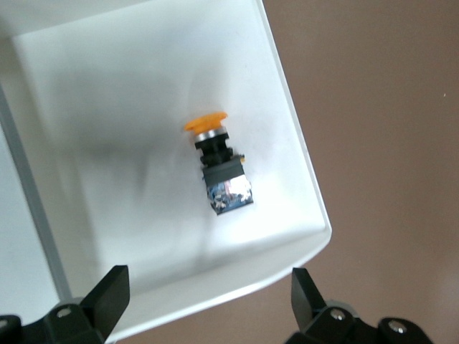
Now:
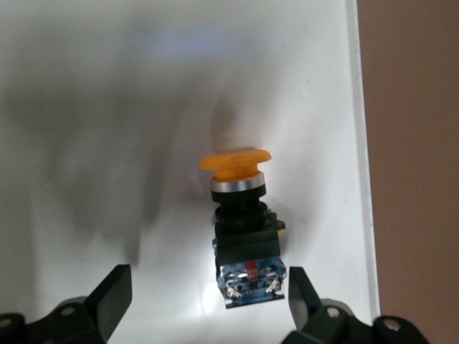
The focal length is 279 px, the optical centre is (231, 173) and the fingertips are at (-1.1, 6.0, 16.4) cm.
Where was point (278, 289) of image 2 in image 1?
[248, 198]
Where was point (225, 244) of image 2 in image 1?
[208, 173]
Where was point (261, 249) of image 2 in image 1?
[232, 172]
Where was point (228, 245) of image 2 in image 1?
[210, 174]
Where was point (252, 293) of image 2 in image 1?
[232, 202]
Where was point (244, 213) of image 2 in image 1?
[216, 151]
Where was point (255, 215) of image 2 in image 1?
[223, 151]
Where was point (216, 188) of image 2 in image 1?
[196, 139]
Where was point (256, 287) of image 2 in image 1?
[233, 197]
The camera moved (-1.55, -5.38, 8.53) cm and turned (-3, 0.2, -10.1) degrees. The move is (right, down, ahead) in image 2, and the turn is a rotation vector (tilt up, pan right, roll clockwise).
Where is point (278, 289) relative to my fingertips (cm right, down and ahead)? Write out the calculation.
Match in image 1: (248, 198)
Lens distortion: small
Without the rotation = (248, 198) rotated by (3, -0.2, 10.1) degrees = (244, 186)
Shift in y = 186 - 289 = -103 px
Pixels from centre = 186 - 173 = 13 px
Depth = (focal length × move down - pixels from centre × move ahead) / shift = (279 × (-5.38) - 13 × 8.53) / (-103) = (-1501.02 - 110.89) / (-103) = -1611.91 / (-103) = 15.6 cm
Right of the camera = (x - centre x) × depth / focal length = (278 - 231) × 15.6 / 279 = 2.6 cm
Down from the camera = (y - centre y) × depth / focal length = (289 - 173) × 15.6 / 279 = 6.5 cm
From the fingertips = (right, down, depth) - fingertips = (2.6, 6.5, 15.6) - (-1.1, 6.0, 16.4) = (3.7, 0.5, -0.8) cm
Between the fingers? maybe
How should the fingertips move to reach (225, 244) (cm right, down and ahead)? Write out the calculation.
Match in image 1: (208, 173)
Lens distortion: small
Without the rotation = (208, 173) rotated by (3, -0.2, 10.1) degrees = (209, 154)
Shift in y = 154 - 244 = -90 px
Pixels from centre = 154 - 173 = -19 px
Depth = (focal length × move down - pixels from centre × move ahead) / shift = (279 × (-5.38) - (-19) × 8.53) / (-90) = (-1501.02 - (-162.07)) / (-90) = -1338.95 / (-90) = 14.9 cm
Right of the camera = (x - centre x) × depth / focal length = (225 - 231) × 14.9 / 279 = -0.3 cm
Down from the camera = (y - centre y) × depth / focal length = (244 - 173) × 14.9 / 279 = 3.8 cm
From the fingertips = (right, down, depth) - fingertips = (-0.3, 3.8, 14.9) - (-1.1, 6.0, 16.4) = (0.8, -2.2, -1.5) cm
Between the fingers? no
